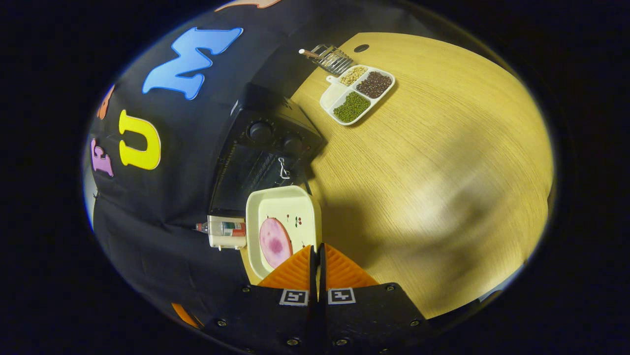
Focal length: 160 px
farther from camera (point (x=297, y=286) vs the table at (x=433, y=162)) = the table at (x=433, y=162)
the white tray at (x=285, y=204) depth estimate = 19.2 centimetres
measured depth of point (x=384, y=274) = 18.1 centimetres
depth at point (x=430, y=155) = 17.2 centimetres
distance from camera to point (x=289, y=70) = 47.6 centimetres
larger camera distance point (x=429, y=209) or point (x=238, y=75) = point (x=238, y=75)
distance the white tray at (x=285, y=204) to point (x=195, y=110) = 64.3 centimetres
depth of point (x=195, y=110) = 44.4 centimetres
